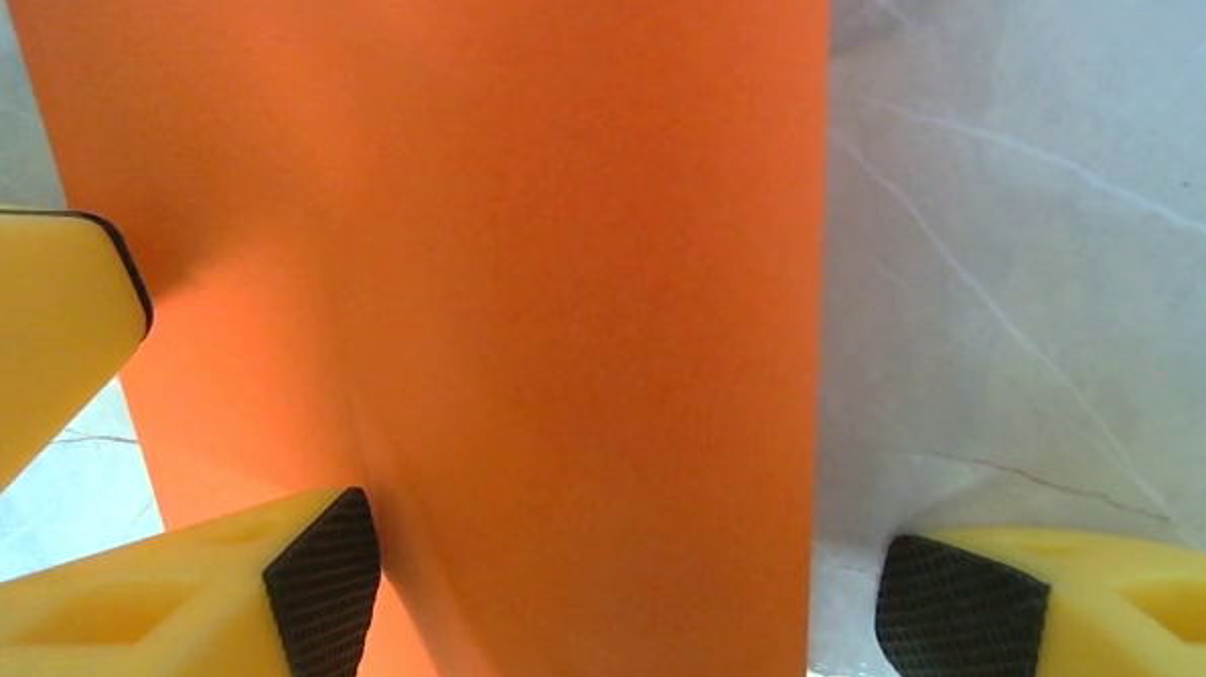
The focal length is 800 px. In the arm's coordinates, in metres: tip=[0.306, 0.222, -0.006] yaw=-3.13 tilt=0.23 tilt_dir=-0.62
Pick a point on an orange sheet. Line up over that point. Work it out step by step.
Orange sheet: pixel (426, 41)
Going straight down, the gripper lands at: (651, 528)
Error right in the image ≈ -0.017 m
Error up in the image ≈ 0.056 m
Image right, in the arm's axes = (cos(yaw), sin(yaw)) = (cos(-3.13), sin(-3.13)) = (-1.000, -0.012)
Image up, in the arm's axes = (-sin(yaw), cos(yaw)) = (0.012, -1.000)
Move = error right × image right + error up × image up = -0.017 × (-1.000, -0.012) + 0.056 × (0.012, -1.000) = (0.018, -0.056) m
Goal = tip + move = (0.306, 0.222) + (0.018, -0.056) = (0.324, 0.166) m
Length of the move = √(0.018² + (-0.056)²) = 0.059 m
Lined up before moving (within 0.02 m)? 0.059 ≥ 0.02, so no
